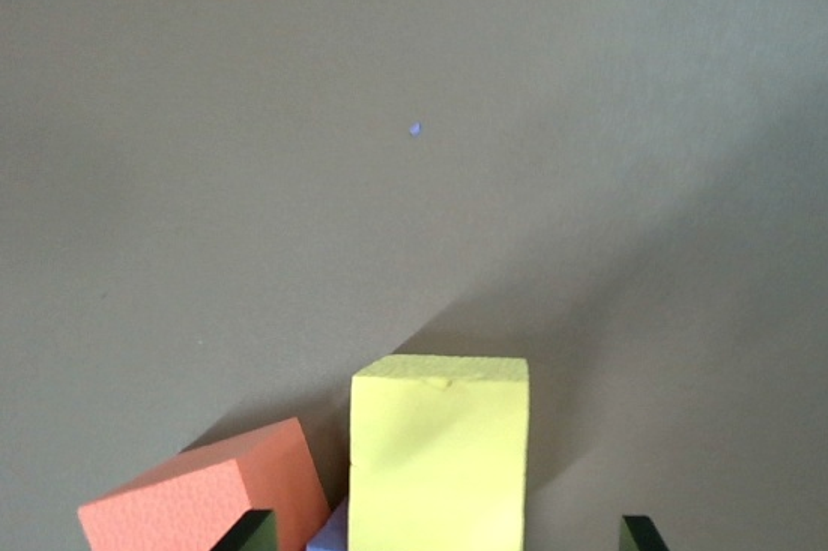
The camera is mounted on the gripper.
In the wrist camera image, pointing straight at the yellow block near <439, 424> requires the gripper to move up.
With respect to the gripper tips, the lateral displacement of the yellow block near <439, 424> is 0.5 cm to the left.
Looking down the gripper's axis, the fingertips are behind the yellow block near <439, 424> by 2.9 cm.
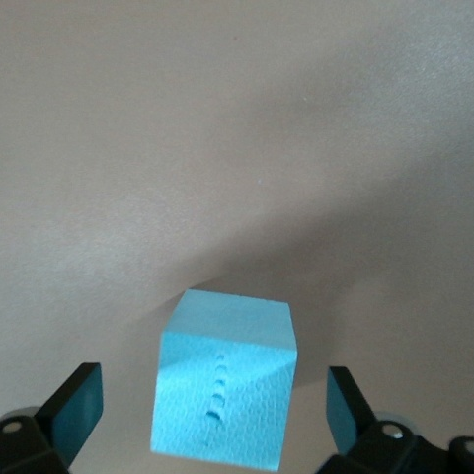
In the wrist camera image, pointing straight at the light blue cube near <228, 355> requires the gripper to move up.
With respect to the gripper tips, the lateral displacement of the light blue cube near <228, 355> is 0.6 cm to the right.
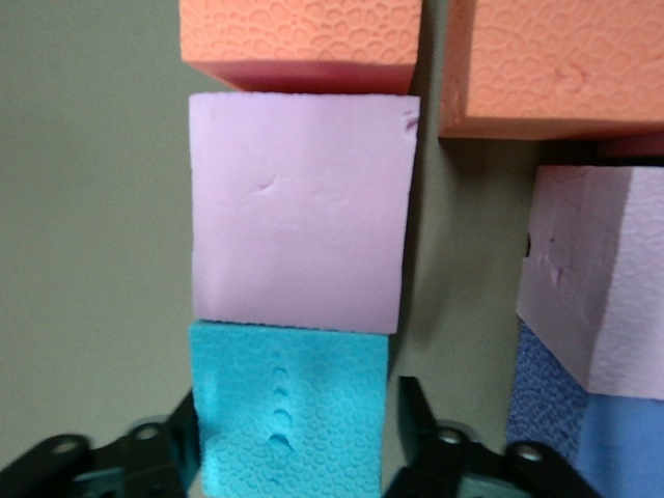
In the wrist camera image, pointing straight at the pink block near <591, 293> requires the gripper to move up.
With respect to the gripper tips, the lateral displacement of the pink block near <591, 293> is 8.2 cm to the right.
